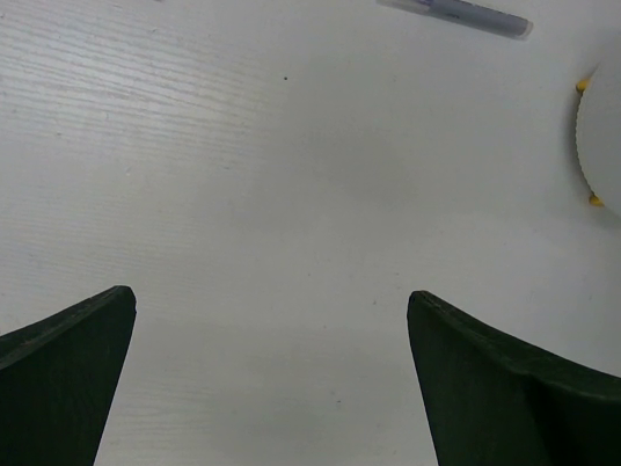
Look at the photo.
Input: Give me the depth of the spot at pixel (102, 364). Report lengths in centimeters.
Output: Around 12.2 centimeters.
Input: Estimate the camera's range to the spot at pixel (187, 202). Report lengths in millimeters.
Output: Around 284 millimeters.
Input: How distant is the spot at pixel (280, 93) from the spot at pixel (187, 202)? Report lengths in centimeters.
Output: Around 9.4 centimeters.
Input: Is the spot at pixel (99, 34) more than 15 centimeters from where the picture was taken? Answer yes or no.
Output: Yes.
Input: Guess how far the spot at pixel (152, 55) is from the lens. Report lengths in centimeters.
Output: Around 27.7 centimeters.
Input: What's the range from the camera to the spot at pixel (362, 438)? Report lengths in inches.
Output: Around 12.5 inches.
